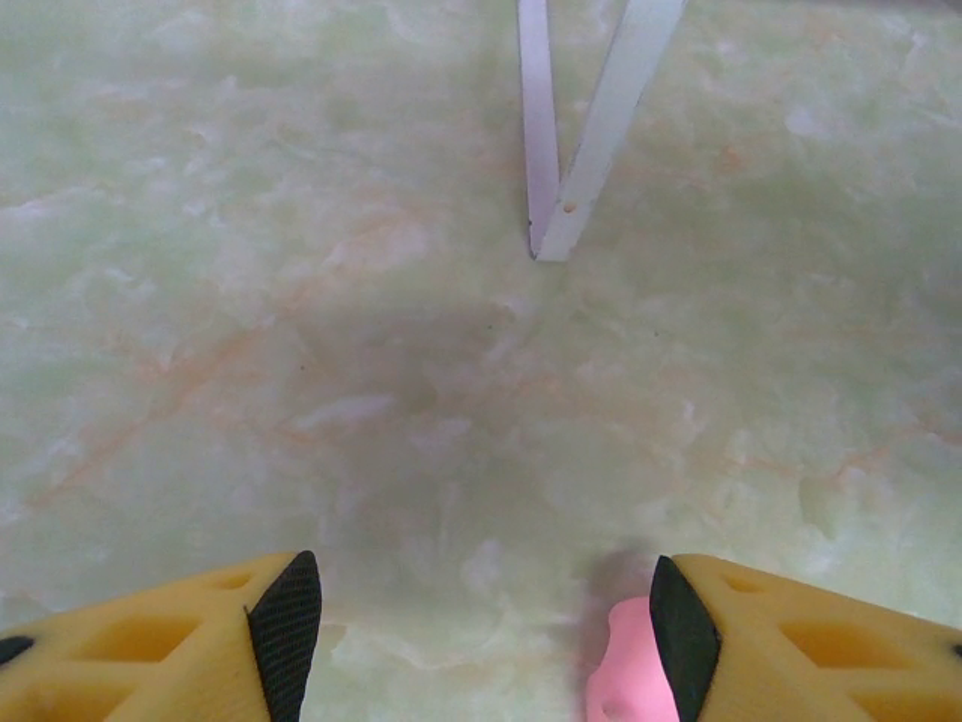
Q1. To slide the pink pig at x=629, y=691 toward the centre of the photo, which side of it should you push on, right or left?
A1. right

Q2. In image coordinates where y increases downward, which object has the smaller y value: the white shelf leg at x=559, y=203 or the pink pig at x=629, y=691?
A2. the white shelf leg

